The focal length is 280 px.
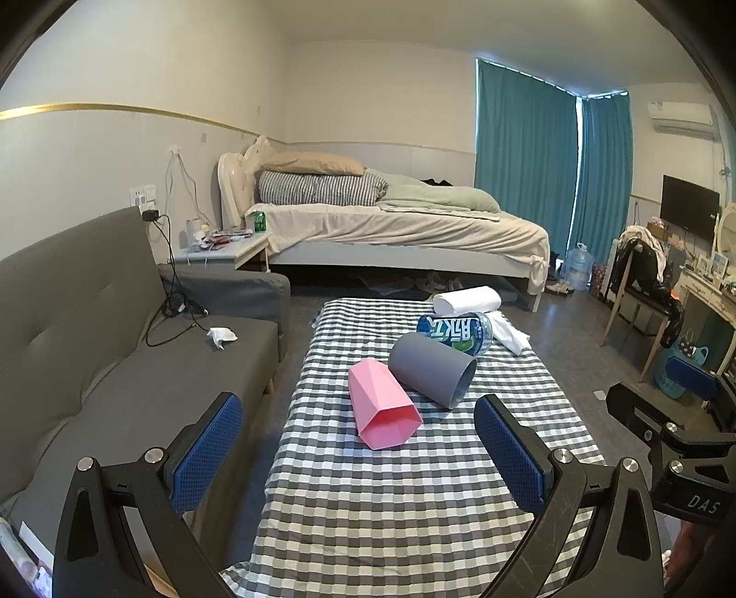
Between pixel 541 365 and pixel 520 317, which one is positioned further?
pixel 520 317

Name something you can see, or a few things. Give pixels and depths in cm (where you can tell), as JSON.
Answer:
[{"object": "grey sofa", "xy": [92, 350]}, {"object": "white cloth", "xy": [508, 334], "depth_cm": 46.3}, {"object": "checked table", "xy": [414, 515], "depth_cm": 20.8}, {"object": "white paper roll", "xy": [467, 301], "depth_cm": 53.3}, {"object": "blue-labelled plastic bottle", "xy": [456, 332], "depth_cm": 40.2}, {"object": "pink faceted cup", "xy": [380, 411]}]

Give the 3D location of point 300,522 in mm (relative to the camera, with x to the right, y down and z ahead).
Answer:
(-51, 184, 198)

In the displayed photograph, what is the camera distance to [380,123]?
254.9 cm

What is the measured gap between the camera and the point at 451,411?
0.33 metres

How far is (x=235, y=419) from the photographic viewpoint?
9.9 centimetres

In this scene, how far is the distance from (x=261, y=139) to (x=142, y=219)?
1.51 metres

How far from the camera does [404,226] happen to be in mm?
1584

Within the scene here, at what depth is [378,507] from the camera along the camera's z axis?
0.22 metres

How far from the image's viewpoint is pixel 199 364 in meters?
0.70

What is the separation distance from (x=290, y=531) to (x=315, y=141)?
10.658 feet

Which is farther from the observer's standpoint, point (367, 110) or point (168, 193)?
point (367, 110)

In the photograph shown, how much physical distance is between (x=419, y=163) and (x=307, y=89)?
1529mm

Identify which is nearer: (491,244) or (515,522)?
(515,522)

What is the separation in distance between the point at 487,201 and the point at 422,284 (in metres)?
0.92

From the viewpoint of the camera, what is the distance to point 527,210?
9.393 feet

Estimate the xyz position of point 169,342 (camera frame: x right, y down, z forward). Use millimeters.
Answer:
(-621, 89, 781)

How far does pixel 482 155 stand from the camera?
2.63 m
